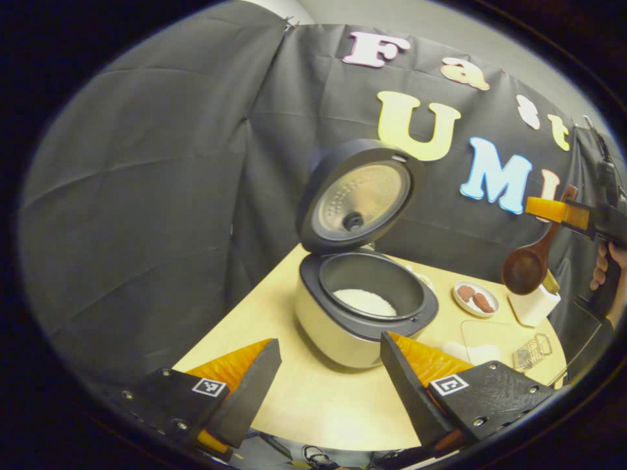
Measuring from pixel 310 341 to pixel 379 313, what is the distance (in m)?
0.163

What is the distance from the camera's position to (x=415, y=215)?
0.795 metres

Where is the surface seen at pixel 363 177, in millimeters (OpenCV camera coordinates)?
(82, -110, 328)

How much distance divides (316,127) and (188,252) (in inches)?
29.90

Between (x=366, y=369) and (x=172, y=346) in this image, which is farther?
(x=172, y=346)

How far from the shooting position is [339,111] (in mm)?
715

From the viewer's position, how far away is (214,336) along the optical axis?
0.336 m

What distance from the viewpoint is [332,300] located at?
1.011 ft

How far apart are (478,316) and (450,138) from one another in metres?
0.762

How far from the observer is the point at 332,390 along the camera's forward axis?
10.46 inches

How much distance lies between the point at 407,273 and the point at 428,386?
1.282 ft

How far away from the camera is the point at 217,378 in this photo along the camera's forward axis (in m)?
0.074

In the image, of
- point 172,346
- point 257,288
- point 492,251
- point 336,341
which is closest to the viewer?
point 336,341

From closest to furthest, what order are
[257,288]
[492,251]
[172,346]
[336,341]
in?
[336,341] → [257,288] → [172,346] → [492,251]

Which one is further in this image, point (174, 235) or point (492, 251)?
point (492, 251)

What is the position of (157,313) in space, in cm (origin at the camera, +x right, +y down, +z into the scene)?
(-59.0, 31.8, 56.5)

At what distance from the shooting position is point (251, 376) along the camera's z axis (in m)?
0.082

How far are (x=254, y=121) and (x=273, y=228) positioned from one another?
22.38 inches

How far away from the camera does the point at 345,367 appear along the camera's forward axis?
0.322 m

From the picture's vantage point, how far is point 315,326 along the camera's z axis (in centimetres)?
32.7

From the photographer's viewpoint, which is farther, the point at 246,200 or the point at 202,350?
the point at 246,200

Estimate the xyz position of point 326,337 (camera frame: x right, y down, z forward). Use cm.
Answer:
(1.8, 19.2, 30.6)

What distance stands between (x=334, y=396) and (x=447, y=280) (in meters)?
0.688
